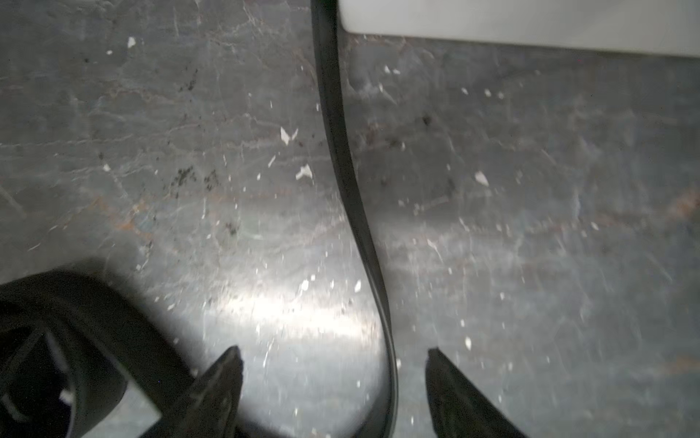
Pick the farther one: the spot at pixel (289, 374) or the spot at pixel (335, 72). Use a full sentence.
In this photo, of the spot at pixel (289, 374) and the spot at pixel (335, 72), the more distant one is the spot at pixel (289, 374).
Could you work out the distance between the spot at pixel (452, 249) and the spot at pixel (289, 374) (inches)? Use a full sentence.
The distance of the spot at pixel (452, 249) from the spot at pixel (289, 374) is about 5.7 inches.
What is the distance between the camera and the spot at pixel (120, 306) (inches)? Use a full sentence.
The range from the camera to the spot at pixel (120, 306) is 7.0 inches.
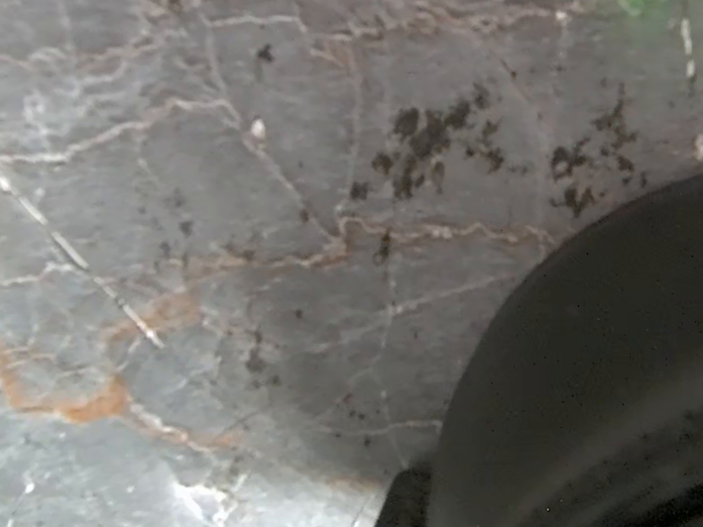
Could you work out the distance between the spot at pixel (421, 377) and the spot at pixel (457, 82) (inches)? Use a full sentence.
The distance of the spot at pixel (421, 377) from the spot at pixel (457, 82) is about 1.4 inches.
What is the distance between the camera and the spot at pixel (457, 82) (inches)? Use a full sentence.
The range from the camera to the spot at pixel (457, 82) is 2.7 inches.
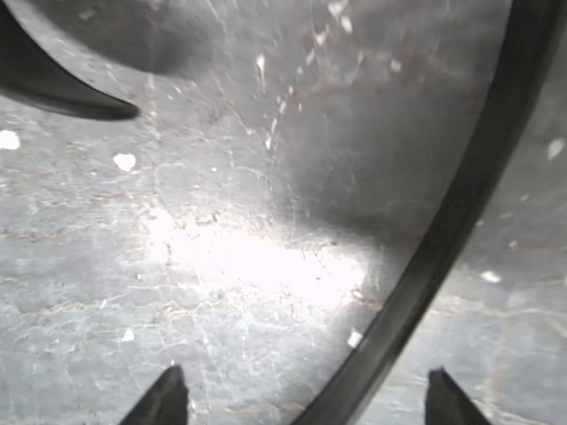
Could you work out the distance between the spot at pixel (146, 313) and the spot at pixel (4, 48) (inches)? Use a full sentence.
The distance of the spot at pixel (146, 313) from the spot at pixel (4, 48) is about 4.2 inches.
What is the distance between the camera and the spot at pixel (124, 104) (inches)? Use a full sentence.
The range from the camera to the spot at pixel (124, 104) is 5.7 inches.
